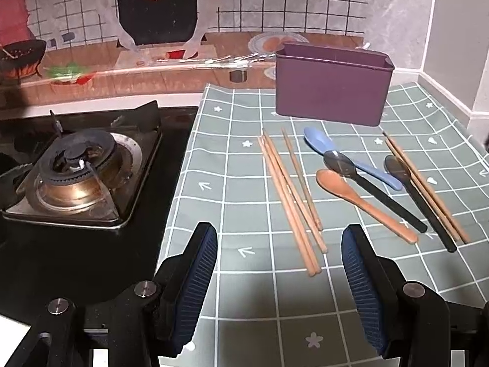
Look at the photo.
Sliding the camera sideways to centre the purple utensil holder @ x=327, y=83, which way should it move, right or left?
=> Right.
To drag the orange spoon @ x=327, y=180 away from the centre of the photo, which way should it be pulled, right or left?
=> Right.
